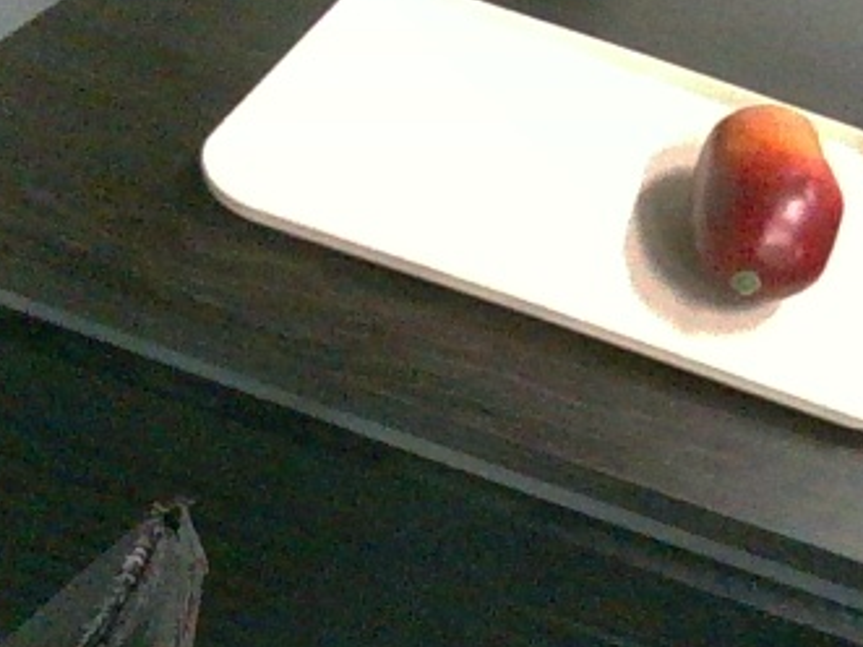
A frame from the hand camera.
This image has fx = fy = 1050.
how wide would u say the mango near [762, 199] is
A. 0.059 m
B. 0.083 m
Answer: A
